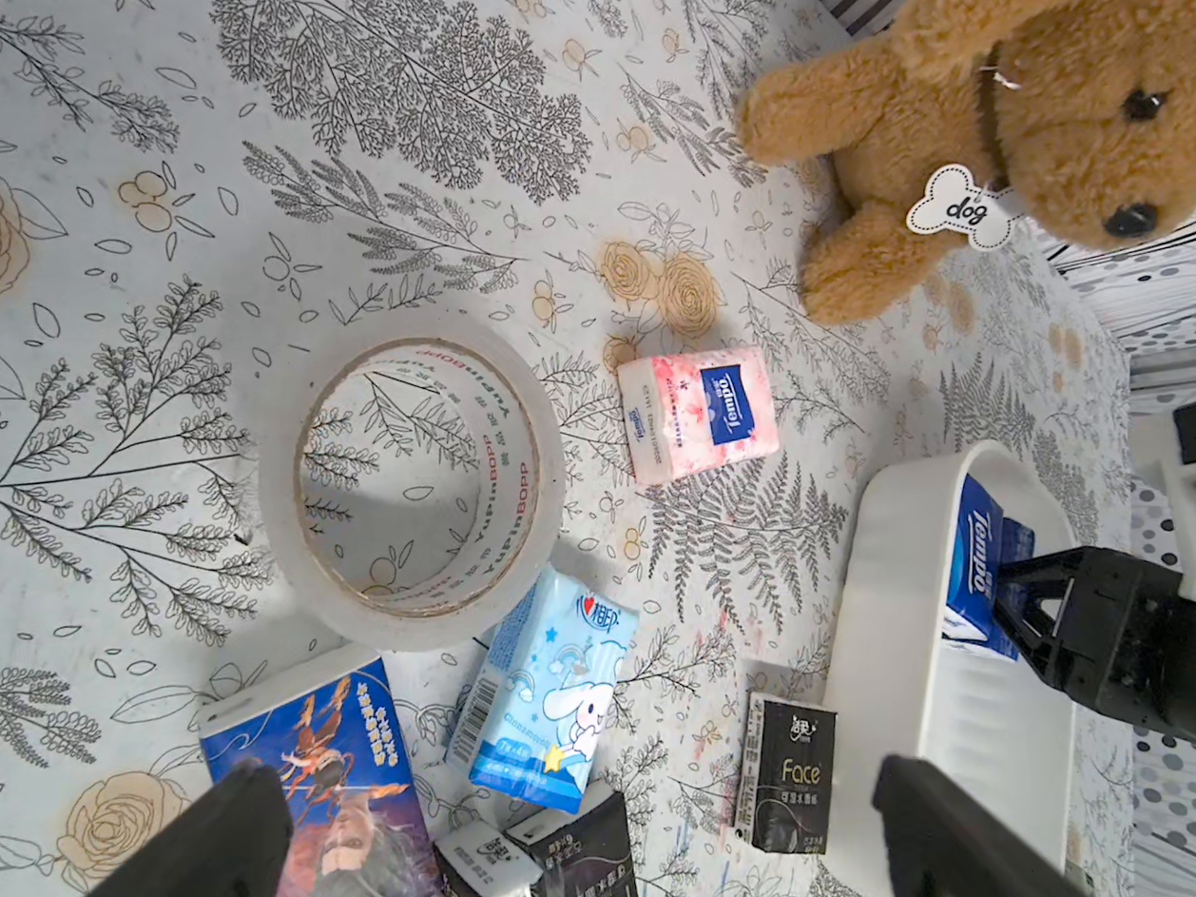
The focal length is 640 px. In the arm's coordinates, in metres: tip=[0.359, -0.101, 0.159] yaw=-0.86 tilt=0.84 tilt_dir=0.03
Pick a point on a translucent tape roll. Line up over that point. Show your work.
Translucent tape roll: pixel (420, 404)
Going straight down, the gripper lands at: (328, 652)
Gap right in the picture ≈ 0.034 m
Gap up in the picture ≈ 0.081 m
Picture right, in the arm's axes = (cos(yaw), sin(yaw)) = (cos(-0.86), sin(-0.86)) = (0.652, -0.758)
Picture up, in the arm's axes = (-sin(yaw), cos(yaw)) = (0.758, 0.652)
Move = gap right × picture right + gap up × picture up = 0.034 × (0.652, -0.758) + 0.081 × (0.758, 0.652) = (0.084, 0.027) m
Goal = tip + move = (0.359, -0.101) + (0.084, 0.027) = (0.443, -0.074) m
Length of the move = √(0.084² + 0.027²) = 0.088 m
Lined up before moving (within 0.02 m)? 0.088 ≥ 0.02, so no
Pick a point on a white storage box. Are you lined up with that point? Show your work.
White storage box: pixel (890, 677)
Going straight down, the gripper lands at: (328, 652)
Gap right in the picture ≈ 0.261 m
Gap up in the picture ≈ -0.033 m
Picture right, in the arm's axes = (cos(yaw), sin(yaw)) = (cos(-0.86), sin(-0.86)) = (0.652, -0.758)
Picture up, in the arm's axes = (-sin(yaw), cos(yaw)) = (0.758, 0.652)
Move = gap right × picture right + gap up × picture up = 0.261 × (0.652, -0.758) + (-0.033) × (0.758, 0.652) = (0.145, -0.219) m
Goal = tip + move = (0.359, -0.101) + (0.145, -0.219) = (0.504, -0.320) m
Length of the move = √(0.145² + (-0.219)²) = 0.263 m
Lined up (within 0.02 m)? 0.263 ≥ 0.02, so no
